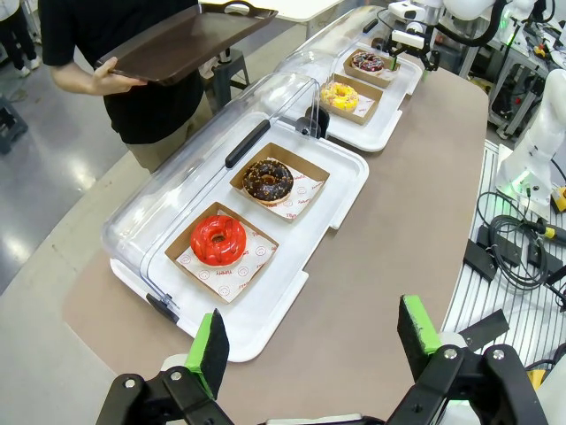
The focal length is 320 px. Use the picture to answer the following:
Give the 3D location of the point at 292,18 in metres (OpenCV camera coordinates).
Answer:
(0.043, -0.779, 1.094)

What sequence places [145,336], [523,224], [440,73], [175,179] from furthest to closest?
[440,73], [523,224], [145,336], [175,179]

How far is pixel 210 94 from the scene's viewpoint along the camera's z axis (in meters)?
1.860

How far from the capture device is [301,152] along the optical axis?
25.43 inches

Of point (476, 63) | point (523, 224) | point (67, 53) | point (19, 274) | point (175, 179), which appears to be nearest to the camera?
point (175, 179)

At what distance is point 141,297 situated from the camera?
47.1 cm

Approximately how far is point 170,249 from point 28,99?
2.964 meters

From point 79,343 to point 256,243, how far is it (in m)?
1.273

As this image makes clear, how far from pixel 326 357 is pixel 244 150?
32.6 centimetres

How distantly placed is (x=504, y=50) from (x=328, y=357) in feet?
7.351

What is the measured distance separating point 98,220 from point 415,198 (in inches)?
62.93

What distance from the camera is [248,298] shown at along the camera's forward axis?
492 millimetres

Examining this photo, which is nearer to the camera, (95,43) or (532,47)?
(95,43)

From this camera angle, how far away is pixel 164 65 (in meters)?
0.547

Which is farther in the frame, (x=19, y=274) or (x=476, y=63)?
(x=476, y=63)

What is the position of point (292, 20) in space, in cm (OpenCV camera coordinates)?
(4.3, -77.5, 110.8)

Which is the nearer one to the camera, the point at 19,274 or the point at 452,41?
the point at 19,274

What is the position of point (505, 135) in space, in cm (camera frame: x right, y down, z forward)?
(177.5, -63.9, 205.0)

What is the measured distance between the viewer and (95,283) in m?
0.498

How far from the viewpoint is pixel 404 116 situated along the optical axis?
0.748 m

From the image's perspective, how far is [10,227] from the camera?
1518mm

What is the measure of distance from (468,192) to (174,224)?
60.8cm

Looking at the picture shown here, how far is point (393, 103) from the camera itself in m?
0.759
